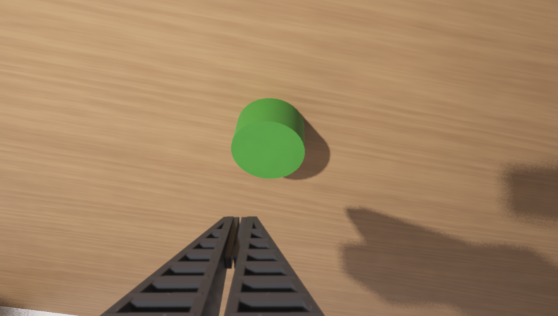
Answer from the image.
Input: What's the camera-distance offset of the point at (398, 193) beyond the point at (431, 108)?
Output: How much farther the point at (398, 193) is than the point at (431, 108) from the camera: 5.0 cm.
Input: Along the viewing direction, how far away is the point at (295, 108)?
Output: The depth at the point at (295, 108) is 20.6 cm.
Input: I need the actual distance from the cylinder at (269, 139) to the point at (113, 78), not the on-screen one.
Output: Taking depth into account, the cylinder at (269, 139) and the point at (113, 78) are 10.6 cm apart.
